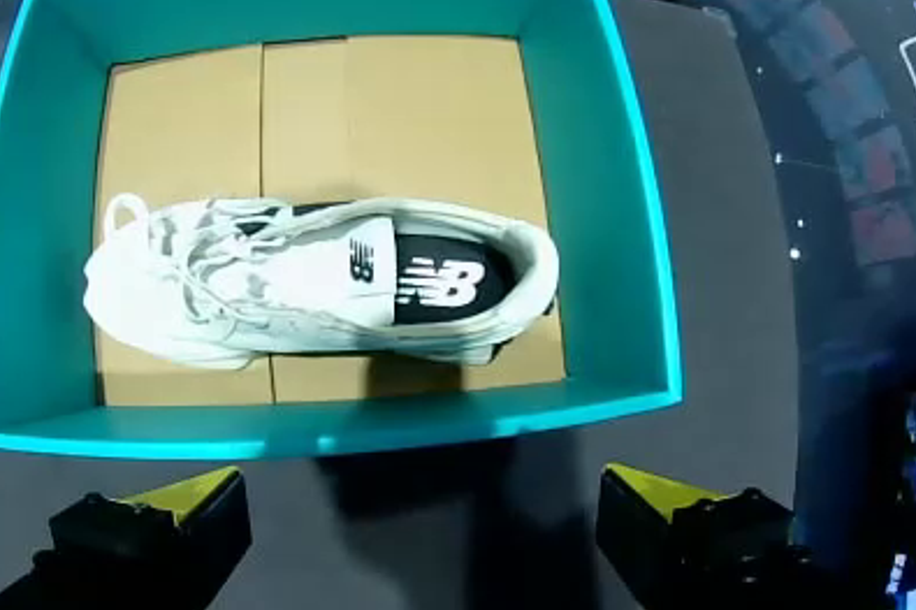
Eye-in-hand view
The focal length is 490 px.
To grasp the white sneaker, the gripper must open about 8 centimeters.
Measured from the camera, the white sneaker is 24 centimeters away.
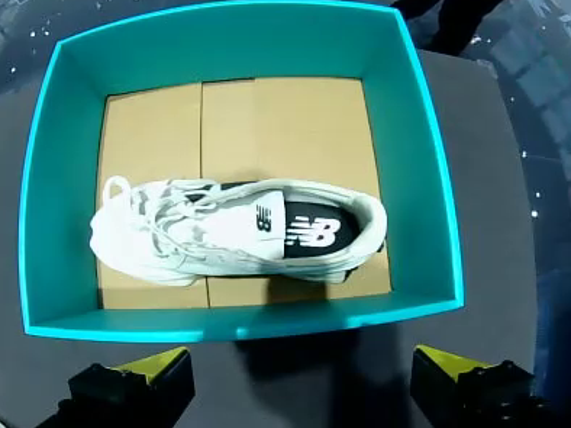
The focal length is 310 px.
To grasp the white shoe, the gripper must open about 8 centimeters.
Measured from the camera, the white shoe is 24 centimeters away.
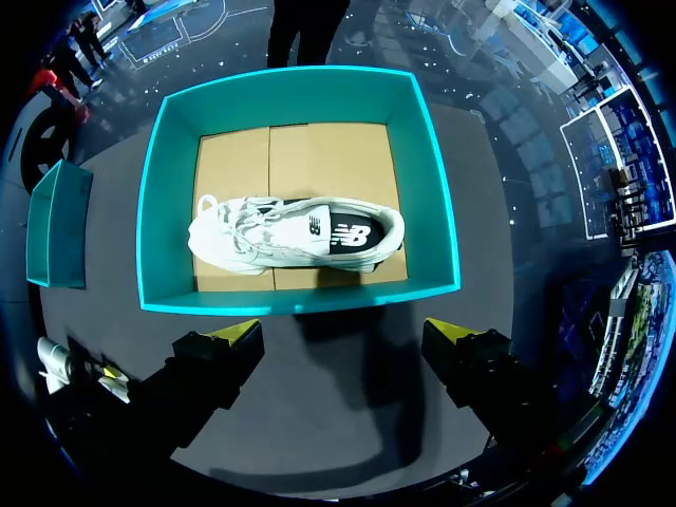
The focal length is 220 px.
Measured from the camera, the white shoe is 24 centimeters away.
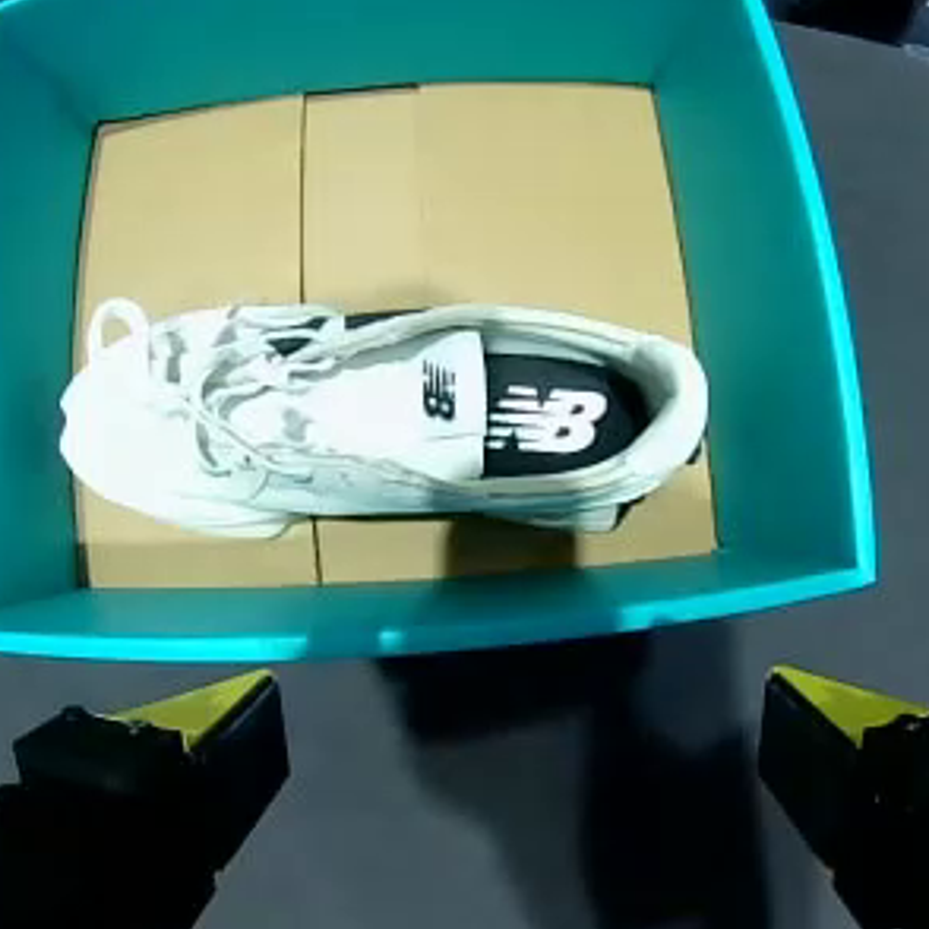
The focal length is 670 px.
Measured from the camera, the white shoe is 24 centimeters away.
